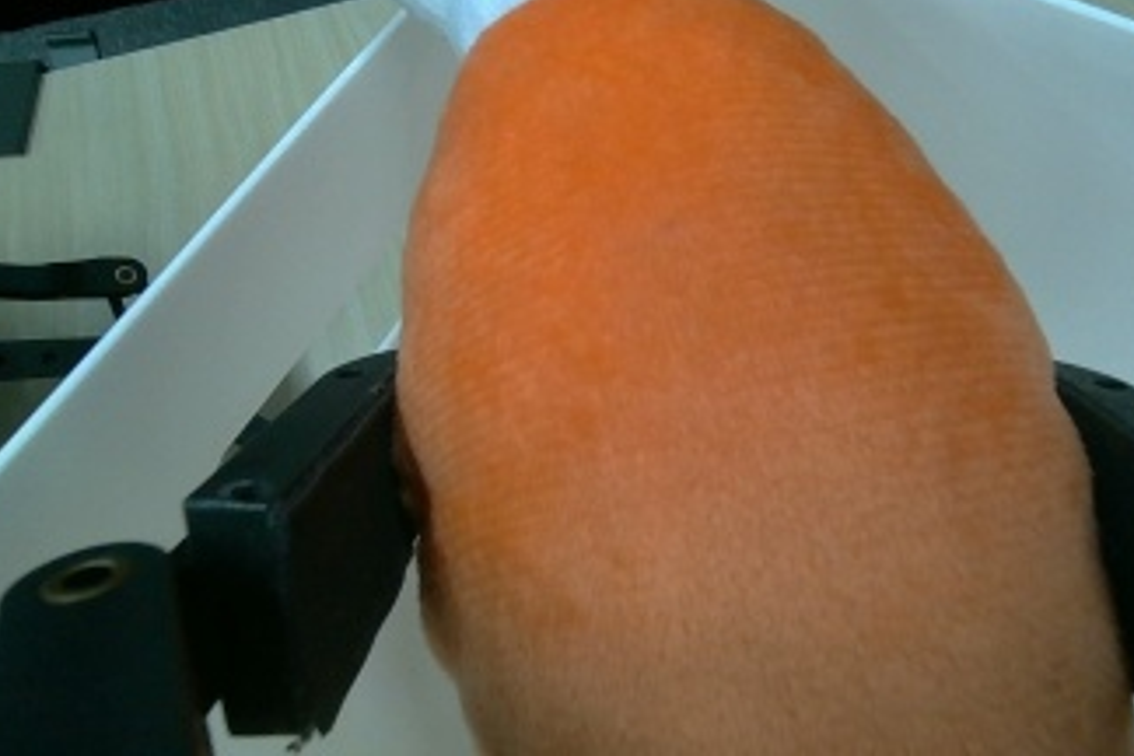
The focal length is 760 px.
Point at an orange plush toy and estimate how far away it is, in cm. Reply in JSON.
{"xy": [722, 390], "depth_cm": 6.3}
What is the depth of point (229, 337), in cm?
12.2
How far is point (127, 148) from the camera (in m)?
0.292
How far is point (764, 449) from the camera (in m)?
0.062
